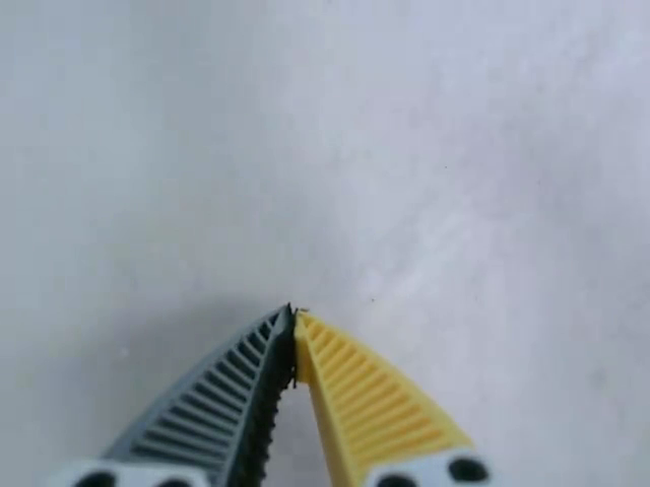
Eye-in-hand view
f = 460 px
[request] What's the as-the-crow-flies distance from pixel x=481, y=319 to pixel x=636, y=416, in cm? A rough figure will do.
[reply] I get 5 cm.
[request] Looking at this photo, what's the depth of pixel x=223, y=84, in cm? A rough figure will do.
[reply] Roughly 14 cm.
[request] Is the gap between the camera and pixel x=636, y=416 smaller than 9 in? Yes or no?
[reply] Yes
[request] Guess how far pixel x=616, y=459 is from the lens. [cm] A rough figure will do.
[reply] The depth is 13 cm.
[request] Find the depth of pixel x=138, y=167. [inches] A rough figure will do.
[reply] Approximately 6 in.
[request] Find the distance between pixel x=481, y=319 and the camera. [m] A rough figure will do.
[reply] 0.13 m or so.
